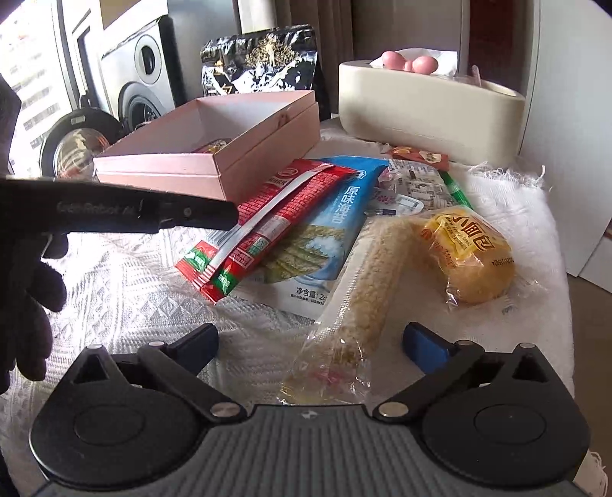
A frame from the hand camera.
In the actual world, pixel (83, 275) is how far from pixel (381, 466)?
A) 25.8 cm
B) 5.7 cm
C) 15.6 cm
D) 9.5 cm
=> A
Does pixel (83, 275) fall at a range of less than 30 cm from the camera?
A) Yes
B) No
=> A
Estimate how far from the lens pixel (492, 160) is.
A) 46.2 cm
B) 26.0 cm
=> B
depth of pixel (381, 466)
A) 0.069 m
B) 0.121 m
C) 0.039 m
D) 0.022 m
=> C
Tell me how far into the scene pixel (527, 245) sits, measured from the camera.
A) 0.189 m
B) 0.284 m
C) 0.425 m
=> A
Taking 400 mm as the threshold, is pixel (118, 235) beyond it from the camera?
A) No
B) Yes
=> A
